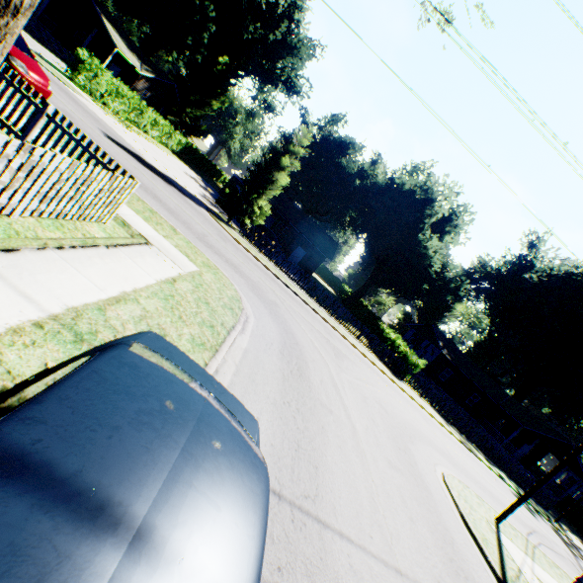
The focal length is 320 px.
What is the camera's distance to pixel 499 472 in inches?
948

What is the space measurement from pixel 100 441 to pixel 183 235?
10873mm

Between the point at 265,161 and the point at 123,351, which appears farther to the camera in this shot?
the point at 265,161

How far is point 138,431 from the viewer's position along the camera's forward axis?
5.16 ft

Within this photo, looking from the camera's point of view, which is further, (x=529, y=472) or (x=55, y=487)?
(x=529, y=472)

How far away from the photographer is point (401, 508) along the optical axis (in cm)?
711

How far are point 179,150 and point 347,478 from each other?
4367 centimetres

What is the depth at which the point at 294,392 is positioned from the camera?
789cm

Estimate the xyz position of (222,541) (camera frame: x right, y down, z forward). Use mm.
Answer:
(-311, 1133, 1463)

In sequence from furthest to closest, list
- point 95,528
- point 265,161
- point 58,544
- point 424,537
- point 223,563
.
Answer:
point 265,161 → point 424,537 → point 223,563 → point 95,528 → point 58,544

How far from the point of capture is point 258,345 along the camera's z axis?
8641mm

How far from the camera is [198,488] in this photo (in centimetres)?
157

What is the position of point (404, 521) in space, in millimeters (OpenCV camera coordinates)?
(2381, 4824, 6730)

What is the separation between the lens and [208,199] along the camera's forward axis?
92.4 ft

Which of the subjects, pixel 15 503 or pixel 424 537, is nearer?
pixel 15 503

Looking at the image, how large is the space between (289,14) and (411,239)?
34.1m

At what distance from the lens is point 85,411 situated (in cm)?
146

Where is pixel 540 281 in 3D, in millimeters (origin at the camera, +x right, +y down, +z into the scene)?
(42865, -1831, 53964)

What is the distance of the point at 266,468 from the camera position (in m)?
2.23

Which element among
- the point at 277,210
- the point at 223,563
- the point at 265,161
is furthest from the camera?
the point at 277,210

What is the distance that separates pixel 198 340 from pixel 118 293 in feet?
5.36

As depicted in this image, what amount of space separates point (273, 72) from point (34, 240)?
179 feet

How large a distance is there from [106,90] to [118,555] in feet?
111
